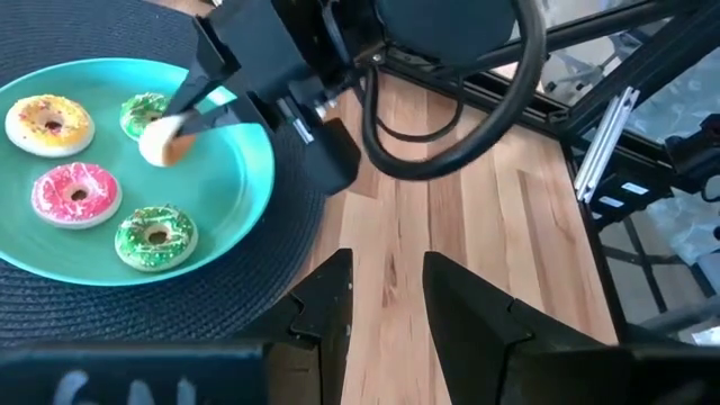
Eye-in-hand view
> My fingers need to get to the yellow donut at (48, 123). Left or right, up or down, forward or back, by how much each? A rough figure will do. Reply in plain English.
Estimate: 245 mm to the left, 22 mm up and 176 mm forward.
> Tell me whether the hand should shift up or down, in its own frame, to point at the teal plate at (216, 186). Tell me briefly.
It's down in the gripper's frame.
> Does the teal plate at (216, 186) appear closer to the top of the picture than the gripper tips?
Yes.
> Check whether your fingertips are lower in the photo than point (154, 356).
No.
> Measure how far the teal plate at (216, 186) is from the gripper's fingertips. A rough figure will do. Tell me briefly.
Estimated at 237 mm.
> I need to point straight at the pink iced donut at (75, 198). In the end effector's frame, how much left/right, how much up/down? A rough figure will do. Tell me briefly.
Shift 208 mm to the left and 25 mm down.
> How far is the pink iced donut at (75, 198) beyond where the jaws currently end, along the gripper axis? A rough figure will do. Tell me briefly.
The pink iced donut at (75, 198): 137 mm.
